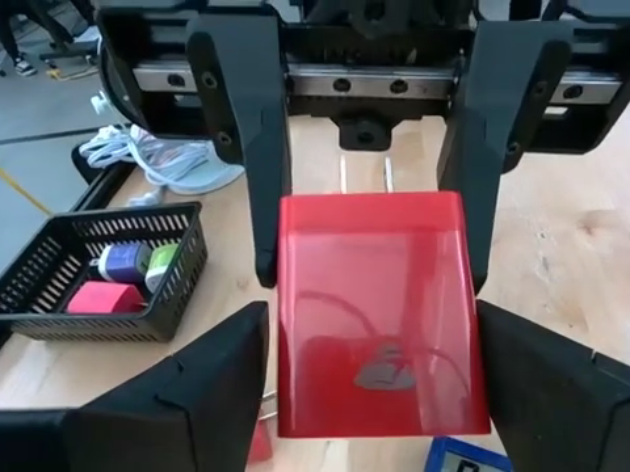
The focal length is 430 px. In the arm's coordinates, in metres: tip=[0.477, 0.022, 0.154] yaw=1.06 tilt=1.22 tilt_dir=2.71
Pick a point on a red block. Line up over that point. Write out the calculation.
Red block: pixel (377, 315)
Spot straight below the gripper: (364, 314)
Error right in the image ≈ 0.004 m
Error up in the image ≈ -0.008 m
Image right, in the arm's axes = (cos(yaw), sin(yaw)) = (cos(1.06), sin(1.06)) = (0.489, 0.872)
Image up, in the arm's axes = (-sin(yaw), cos(yaw)) = (-0.872, 0.489)
Move = error right × image right + error up × image up = 0.004 × (0.489, 0.872) + (-0.008) × (-0.872, 0.489) = (0.009, 0.000) m
Target = tip + move = (0.477, 0.022) + (0.009, 0.000) = (0.486, 0.022) m
Distance to move = √(0.009² + 0.000²) = 0.009 m
Lined up before moving (within 0.02 m)? 0.009 < 0.02, so yes
